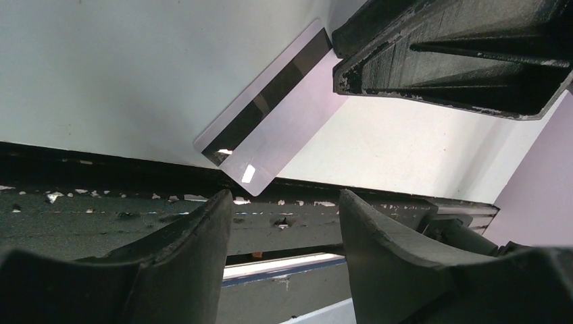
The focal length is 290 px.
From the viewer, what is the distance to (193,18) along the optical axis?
4.20 inches

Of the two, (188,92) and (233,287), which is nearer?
(188,92)

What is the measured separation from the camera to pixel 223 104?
13.0cm

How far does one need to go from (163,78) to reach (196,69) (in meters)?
0.013

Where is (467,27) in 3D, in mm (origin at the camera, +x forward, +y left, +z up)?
(103, -64, 49)

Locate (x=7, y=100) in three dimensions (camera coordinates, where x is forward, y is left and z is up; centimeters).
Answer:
(8.7, 8.5, 1.9)

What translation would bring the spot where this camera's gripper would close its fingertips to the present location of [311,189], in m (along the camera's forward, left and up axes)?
(0.053, -0.018, 0.000)

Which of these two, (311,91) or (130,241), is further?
(311,91)

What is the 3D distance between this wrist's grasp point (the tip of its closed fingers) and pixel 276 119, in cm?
4.1

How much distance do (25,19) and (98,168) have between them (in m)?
0.052

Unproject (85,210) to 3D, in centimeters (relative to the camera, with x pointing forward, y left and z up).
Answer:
(11.3, 7.9, -1.9)

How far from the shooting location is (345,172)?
0.212 m

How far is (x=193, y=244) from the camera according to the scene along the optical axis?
87mm

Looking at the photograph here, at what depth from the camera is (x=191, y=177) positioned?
13.9 cm

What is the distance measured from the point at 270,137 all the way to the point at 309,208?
0.229ft

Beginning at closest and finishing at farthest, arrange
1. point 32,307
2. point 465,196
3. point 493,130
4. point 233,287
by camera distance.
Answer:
point 32,307, point 233,287, point 493,130, point 465,196

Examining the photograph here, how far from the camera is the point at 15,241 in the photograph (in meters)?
0.103

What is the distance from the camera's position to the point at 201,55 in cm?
11.4

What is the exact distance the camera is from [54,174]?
103mm

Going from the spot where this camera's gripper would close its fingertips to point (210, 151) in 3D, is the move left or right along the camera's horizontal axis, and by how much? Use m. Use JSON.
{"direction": "left", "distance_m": 0.035}

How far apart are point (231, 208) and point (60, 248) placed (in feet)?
0.229

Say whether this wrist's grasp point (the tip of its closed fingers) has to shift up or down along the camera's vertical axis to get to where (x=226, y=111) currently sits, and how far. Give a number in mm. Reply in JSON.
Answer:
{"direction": "up", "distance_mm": 41}

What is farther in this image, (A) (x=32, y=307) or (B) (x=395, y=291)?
(B) (x=395, y=291)

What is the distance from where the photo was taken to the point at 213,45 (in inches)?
4.54

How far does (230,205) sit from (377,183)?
0.494 feet

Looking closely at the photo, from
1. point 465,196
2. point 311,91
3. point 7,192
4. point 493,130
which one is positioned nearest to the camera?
point 7,192

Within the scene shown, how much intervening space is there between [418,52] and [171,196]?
4.78 inches
